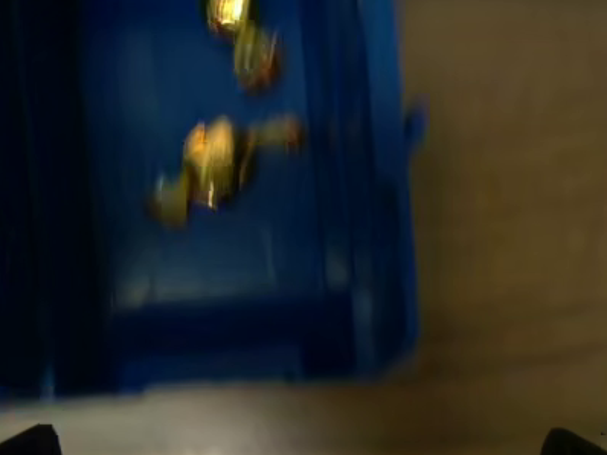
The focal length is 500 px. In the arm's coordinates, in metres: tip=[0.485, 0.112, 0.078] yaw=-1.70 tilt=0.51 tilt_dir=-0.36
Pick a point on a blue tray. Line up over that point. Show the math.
Blue tray: at (41, 93)
Where the gripper would land: (283, 373)
Gap right in the image ≈ -0.072 m
Gap up in the image ≈ 0.081 m
Image right, in the arm's axes = (cos(yaw), sin(yaw)) = (cos(-1.70), sin(-1.70)) = (-0.129, -0.992)
Image up, in the arm's axes = (-sin(yaw), cos(yaw)) = (0.992, -0.129)
Move = gap right × image right + gap up × image up = -0.072 × (-0.129, -0.992) + 0.081 × (0.992, -0.129) = (0.090, 0.061) m
New position = tip + move = (0.485, 0.112) + (0.090, 0.061) = (0.575, 0.173) m
Length of the move = √(0.090² + 0.061²) = 0.109 m
Lined up before moving (within 0.02 m)? 0.109 ≥ 0.02, so no
